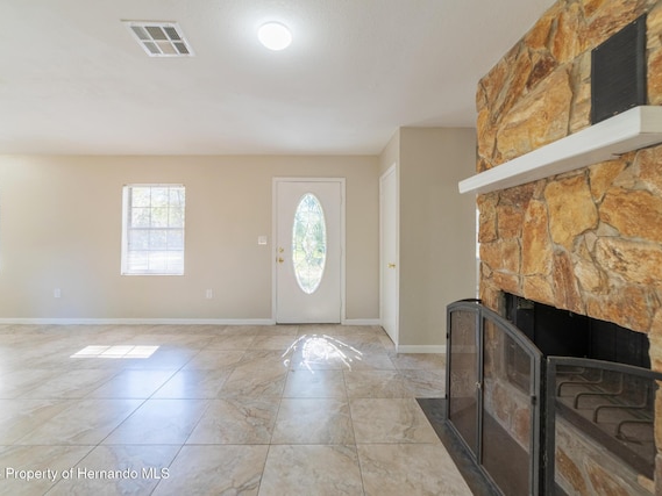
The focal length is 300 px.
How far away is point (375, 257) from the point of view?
450 cm

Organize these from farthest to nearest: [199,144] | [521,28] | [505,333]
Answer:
1. [199,144]
2. [521,28]
3. [505,333]

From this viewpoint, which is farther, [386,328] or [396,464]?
[386,328]

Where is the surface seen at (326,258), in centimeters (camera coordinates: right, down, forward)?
(-7, 16, 451)

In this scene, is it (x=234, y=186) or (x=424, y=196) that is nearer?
(x=424, y=196)

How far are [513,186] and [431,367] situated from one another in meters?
1.93

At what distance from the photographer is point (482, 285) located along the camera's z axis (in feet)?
7.63

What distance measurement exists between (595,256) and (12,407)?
3829 mm

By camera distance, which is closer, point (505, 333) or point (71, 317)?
point (505, 333)

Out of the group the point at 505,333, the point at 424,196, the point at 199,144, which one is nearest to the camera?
the point at 505,333

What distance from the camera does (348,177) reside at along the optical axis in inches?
176

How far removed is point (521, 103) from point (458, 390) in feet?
6.11

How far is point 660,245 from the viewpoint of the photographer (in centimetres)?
108

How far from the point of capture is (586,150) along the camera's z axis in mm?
1125

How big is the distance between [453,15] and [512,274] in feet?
5.17

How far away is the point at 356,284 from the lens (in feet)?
14.7

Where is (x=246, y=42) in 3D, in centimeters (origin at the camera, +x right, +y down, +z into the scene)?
(-55, -133, 196)

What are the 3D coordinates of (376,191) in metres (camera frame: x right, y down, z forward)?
(0.67, -0.84, 4.48)

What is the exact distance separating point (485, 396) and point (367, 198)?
3203mm

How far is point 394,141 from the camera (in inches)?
142

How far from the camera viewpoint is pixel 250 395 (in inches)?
96.4

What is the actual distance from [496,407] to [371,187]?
10.8 feet

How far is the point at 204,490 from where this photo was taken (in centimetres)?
152
